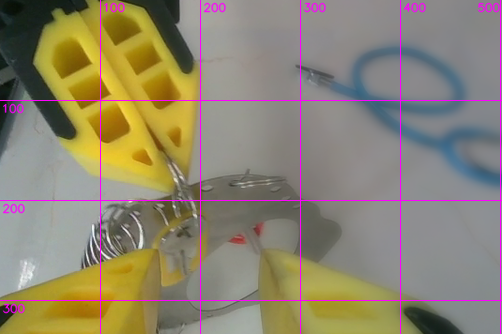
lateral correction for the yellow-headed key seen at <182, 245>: left by 1 cm
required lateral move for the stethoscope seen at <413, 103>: right
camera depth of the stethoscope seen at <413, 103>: 42 cm
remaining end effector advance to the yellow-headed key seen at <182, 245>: 3 cm
